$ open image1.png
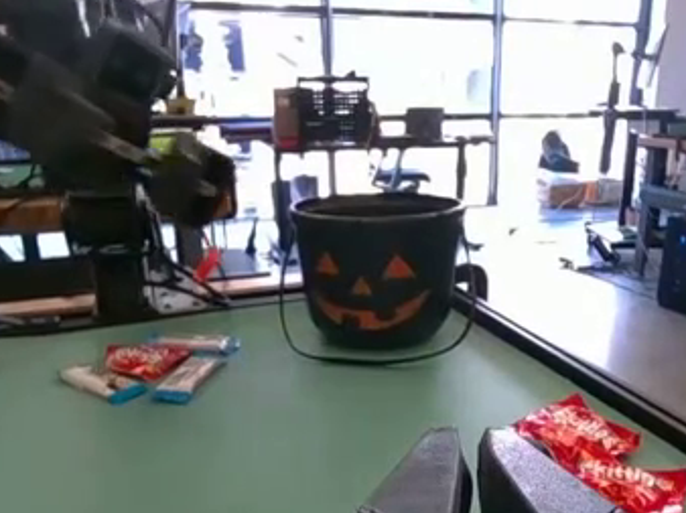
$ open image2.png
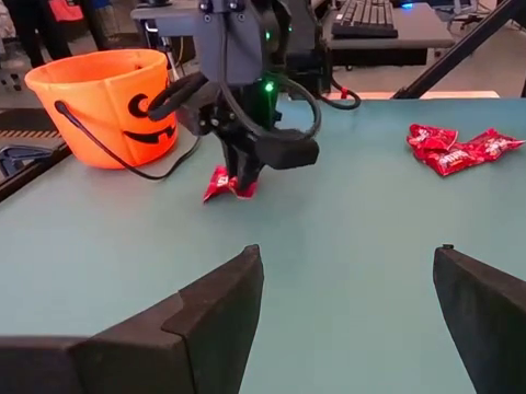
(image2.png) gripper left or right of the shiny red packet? Left
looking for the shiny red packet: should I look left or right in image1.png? Right
